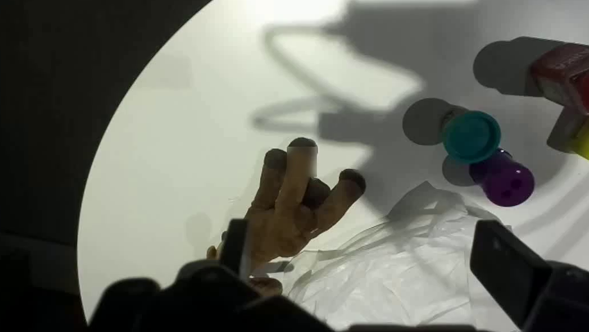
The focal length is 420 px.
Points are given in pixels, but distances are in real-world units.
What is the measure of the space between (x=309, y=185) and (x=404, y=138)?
116 mm

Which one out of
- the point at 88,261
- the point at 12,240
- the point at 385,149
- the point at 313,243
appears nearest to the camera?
the point at 385,149

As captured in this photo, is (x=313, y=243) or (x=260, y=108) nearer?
(x=260, y=108)

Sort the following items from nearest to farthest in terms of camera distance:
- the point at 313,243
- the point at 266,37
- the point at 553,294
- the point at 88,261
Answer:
the point at 553,294 < the point at 266,37 < the point at 313,243 < the point at 88,261

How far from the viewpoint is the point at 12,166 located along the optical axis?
4.753 ft

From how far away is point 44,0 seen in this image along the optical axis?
1240 mm

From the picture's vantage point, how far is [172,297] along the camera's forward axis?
0.364 ft

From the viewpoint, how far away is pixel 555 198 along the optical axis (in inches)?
18.59

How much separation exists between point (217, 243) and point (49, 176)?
1194 millimetres

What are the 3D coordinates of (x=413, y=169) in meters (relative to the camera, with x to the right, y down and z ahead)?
(0.134, 0.004, 0.475)

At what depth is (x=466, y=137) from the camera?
0.404 m

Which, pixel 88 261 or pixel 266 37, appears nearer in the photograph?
pixel 266 37

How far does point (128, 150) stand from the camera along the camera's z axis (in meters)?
0.500

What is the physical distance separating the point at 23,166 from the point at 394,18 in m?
1.478

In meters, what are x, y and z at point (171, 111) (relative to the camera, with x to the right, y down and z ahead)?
(-0.141, -0.063, 0.478)

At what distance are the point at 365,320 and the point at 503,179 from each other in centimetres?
25.9

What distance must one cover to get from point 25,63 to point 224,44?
46.61 inches

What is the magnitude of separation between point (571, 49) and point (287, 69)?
26.7 centimetres

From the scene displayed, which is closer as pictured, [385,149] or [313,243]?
[385,149]

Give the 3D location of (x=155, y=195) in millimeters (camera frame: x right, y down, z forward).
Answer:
(-175, 37, 519)

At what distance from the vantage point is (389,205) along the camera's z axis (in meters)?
0.494

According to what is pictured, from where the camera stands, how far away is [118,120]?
48.8 centimetres

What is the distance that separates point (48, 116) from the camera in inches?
53.84
